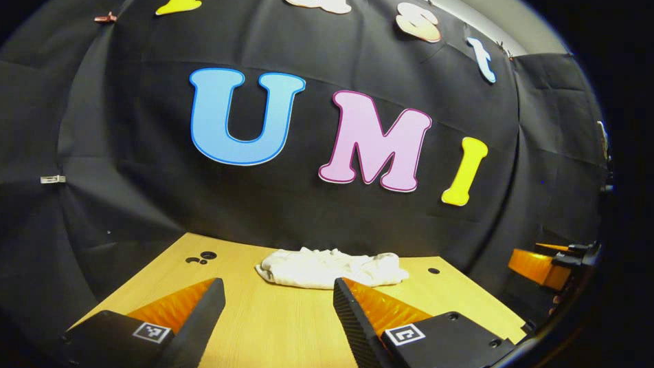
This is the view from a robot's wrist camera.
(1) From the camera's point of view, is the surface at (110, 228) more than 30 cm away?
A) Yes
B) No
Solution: A
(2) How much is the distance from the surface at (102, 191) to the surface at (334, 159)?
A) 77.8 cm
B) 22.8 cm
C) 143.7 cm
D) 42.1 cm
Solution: A
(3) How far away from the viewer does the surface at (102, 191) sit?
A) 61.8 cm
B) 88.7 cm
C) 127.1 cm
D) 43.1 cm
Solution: D
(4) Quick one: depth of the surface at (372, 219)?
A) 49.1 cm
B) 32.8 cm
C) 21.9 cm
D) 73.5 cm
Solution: D
